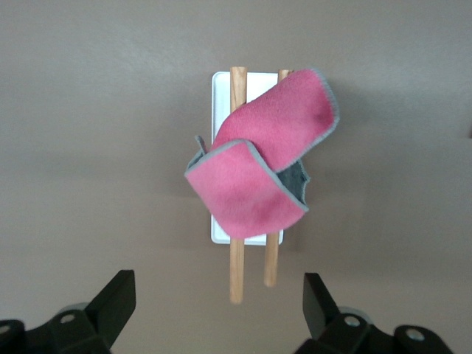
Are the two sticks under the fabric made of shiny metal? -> No, they look wooden.
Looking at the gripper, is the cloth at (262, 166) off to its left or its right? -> right
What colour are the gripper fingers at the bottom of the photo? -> Black
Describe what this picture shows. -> A pink cloth with grey edging is draped over two wooden sticks and a white rectangular object on a plain greyish surface, with two black gripper fingers at the bottom.
